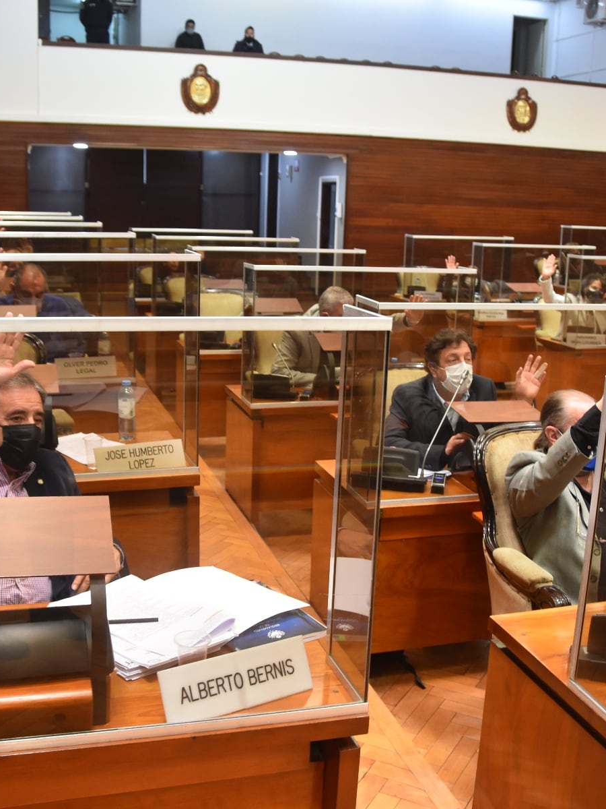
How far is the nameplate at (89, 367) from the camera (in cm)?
211.5
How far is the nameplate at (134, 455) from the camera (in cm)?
268.4
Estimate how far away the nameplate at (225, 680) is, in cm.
148.3
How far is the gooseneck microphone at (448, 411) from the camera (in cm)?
332.2
